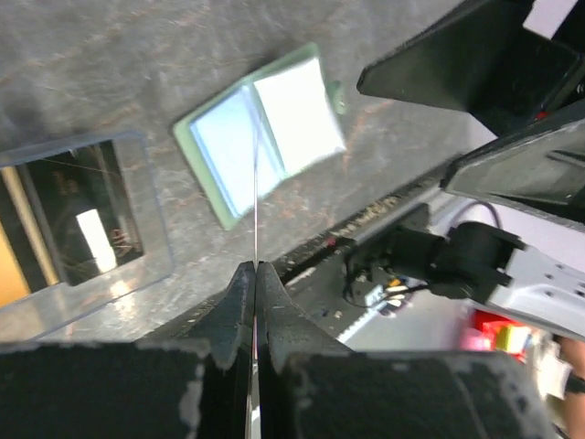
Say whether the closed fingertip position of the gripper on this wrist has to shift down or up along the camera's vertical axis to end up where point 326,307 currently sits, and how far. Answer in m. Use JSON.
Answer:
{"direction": "down", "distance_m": 0.087}

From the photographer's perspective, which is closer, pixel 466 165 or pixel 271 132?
pixel 466 165

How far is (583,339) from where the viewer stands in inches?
16.84

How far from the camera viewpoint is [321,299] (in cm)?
47.2

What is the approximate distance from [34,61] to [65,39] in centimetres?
2.4

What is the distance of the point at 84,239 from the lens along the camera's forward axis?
0.26m

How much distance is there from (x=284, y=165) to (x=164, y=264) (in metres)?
0.14

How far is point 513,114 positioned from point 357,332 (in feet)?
1.27

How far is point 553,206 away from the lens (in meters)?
0.17

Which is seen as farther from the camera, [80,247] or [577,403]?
[577,403]

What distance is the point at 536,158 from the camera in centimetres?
14.8

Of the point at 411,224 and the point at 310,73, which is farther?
the point at 411,224

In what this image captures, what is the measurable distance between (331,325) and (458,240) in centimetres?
17.9

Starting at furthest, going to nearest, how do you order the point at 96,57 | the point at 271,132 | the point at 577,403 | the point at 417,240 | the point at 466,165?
the point at 577,403 > the point at 417,240 > the point at 271,132 > the point at 96,57 > the point at 466,165

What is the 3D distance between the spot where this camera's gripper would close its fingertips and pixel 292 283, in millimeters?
289

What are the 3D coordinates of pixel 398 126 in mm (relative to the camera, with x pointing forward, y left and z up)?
(532, -139, 122)

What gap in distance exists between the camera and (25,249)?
23.7cm

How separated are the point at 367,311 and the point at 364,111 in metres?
0.27

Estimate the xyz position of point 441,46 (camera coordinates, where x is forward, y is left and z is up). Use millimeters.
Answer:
(209, -76, 89)

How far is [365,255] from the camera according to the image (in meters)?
0.51

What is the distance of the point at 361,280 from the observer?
1.658 feet

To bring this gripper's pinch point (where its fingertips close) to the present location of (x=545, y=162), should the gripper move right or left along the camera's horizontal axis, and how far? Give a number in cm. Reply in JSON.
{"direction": "right", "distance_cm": 10.6}

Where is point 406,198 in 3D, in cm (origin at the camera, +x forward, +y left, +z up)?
(57.8, -16.1, 3.1)

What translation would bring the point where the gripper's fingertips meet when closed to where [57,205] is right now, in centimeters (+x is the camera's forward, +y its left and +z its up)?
(9.5, 13.8, 2.8)

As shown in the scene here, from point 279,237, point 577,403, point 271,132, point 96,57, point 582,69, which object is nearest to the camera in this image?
point 582,69

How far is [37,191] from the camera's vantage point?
23.6 cm

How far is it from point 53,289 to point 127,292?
0.05 metres
